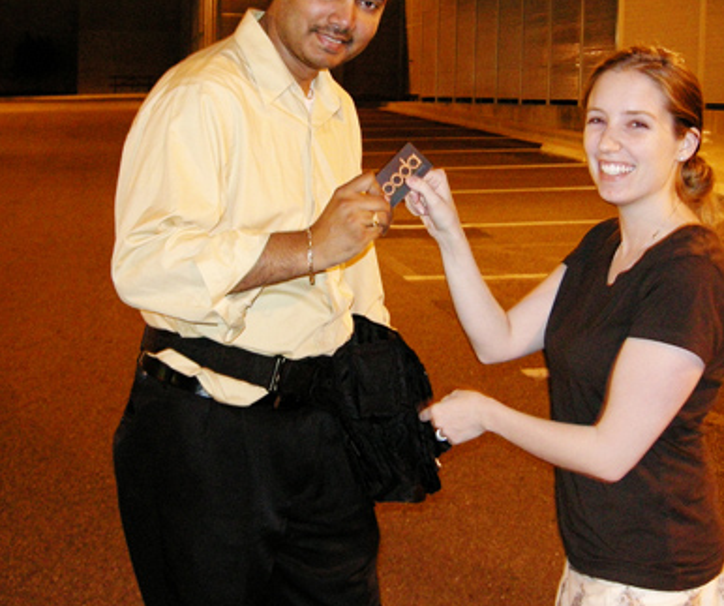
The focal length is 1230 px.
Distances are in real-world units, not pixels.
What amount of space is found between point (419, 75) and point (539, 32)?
34.8 feet

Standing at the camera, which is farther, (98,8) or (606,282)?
(98,8)

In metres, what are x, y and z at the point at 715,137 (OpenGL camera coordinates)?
(6.69, 3.12, -23.04)

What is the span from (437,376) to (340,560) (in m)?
4.63

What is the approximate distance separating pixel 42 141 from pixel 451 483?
21.0 m

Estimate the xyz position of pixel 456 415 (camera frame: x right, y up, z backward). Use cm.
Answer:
(19, -23, -249)

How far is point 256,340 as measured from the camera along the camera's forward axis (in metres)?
2.63

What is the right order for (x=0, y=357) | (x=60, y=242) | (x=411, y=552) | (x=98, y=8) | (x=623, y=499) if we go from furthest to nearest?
(x=98, y=8) > (x=60, y=242) > (x=0, y=357) > (x=411, y=552) > (x=623, y=499)

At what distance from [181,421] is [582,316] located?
901 millimetres

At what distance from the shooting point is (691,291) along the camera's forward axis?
240 cm

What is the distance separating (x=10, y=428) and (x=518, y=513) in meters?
2.84

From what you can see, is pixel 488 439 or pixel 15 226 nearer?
pixel 488 439

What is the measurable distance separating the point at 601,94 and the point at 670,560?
0.98m

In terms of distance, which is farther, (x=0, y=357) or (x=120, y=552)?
(x=0, y=357)

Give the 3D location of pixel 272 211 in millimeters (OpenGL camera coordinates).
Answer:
(-191, 198, -2651)

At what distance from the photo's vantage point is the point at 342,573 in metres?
2.82

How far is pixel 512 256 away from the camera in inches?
476

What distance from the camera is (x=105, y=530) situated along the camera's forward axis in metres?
5.15

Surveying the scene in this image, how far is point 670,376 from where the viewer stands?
2357 mm

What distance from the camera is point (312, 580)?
110 inches

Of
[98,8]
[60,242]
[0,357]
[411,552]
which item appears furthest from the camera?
[98,8]

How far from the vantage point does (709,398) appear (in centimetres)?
250

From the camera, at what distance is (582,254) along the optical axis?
288cm
